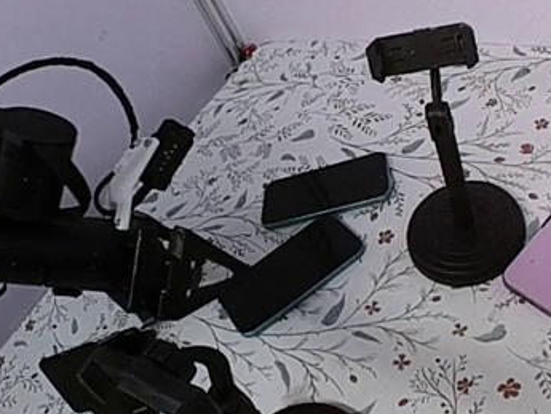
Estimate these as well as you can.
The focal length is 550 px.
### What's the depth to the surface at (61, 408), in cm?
52.9 cm

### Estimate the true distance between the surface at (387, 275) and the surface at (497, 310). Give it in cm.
11.1 cm

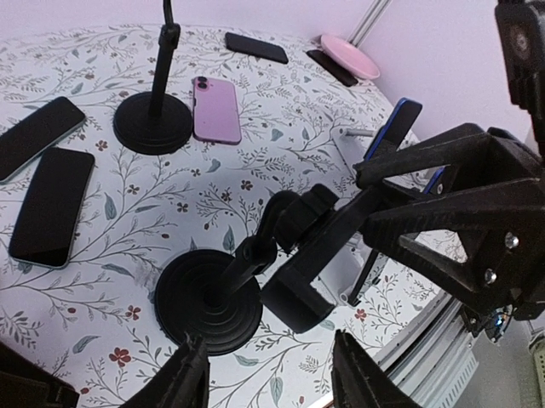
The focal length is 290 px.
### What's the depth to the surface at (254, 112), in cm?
46.4 cm

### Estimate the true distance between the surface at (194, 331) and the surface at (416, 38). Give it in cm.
84.6 cm

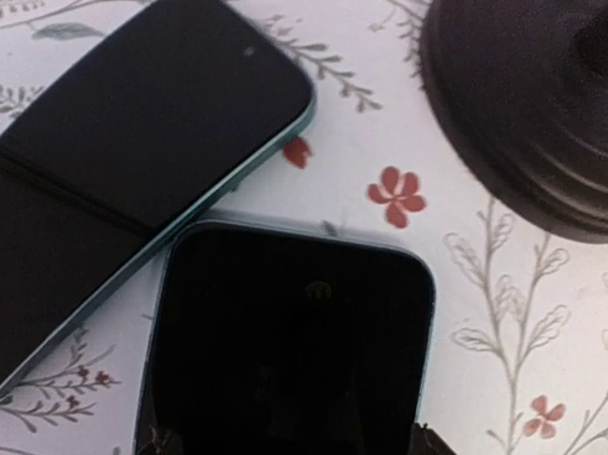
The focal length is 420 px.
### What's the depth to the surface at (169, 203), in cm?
10.6 cm

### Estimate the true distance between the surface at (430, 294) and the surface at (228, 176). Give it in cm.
6.1 cm

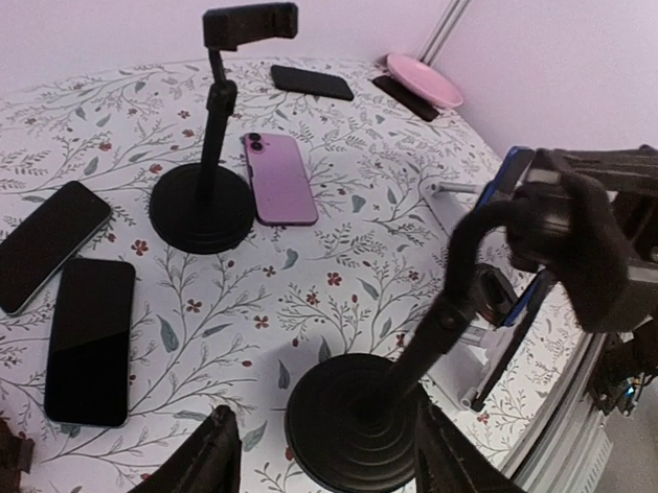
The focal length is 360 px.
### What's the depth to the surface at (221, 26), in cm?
18.0 cm

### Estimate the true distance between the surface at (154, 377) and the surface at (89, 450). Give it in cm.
8.3 cm

